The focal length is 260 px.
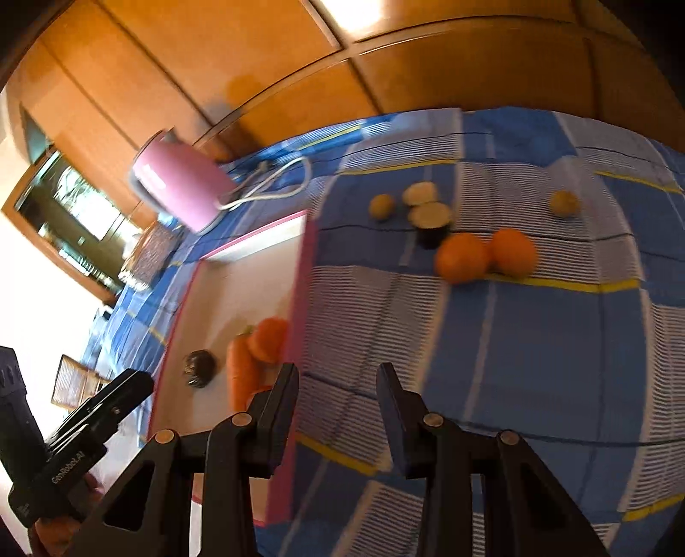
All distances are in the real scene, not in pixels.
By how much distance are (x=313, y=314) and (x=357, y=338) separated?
0.173 ft

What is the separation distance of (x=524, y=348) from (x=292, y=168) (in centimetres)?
46.7

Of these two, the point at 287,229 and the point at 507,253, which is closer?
the point at 507,253

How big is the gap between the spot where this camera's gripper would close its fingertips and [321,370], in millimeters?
73

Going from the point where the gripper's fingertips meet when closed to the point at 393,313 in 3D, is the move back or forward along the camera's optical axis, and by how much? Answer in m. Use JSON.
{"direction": "forward", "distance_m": 0.069}

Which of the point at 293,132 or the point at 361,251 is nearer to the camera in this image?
the point at 361,251

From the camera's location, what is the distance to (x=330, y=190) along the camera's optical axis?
1.085 ft

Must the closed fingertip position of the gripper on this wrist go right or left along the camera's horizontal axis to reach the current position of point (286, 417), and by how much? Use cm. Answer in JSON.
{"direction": "left", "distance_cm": 1.9}

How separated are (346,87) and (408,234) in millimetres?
322

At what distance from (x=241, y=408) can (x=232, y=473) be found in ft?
0.482

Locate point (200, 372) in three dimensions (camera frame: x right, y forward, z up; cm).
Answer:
(-13.8, 23.3, -7.5)

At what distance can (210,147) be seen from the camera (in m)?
0.552

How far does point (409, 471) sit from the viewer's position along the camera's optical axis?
63mm

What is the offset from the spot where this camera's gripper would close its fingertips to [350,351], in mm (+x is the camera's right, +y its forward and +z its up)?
(9, 68, -3)

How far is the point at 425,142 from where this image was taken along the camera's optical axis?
0.281 metres

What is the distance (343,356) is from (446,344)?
0.252ft

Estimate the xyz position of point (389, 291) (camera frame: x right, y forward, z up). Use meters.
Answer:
(0.043, 0.211, 0.006)

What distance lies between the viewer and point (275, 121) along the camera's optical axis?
1.456 feet

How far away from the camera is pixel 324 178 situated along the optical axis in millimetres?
354

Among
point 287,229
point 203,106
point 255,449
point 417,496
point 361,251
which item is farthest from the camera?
point 203,106

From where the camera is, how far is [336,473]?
148 mm

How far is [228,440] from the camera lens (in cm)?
6.5

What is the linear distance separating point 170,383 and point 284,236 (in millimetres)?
230

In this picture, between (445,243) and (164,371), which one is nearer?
(445,243)

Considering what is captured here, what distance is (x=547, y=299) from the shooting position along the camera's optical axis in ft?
0.470

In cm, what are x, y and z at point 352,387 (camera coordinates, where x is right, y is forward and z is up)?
(1.1, 17.9, -6.3)

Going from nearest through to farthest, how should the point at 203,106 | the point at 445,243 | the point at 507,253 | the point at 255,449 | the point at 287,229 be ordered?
the point at 255,449, the point at 507,253, the point at 445,243, the point at 287,229, the point at 203,106
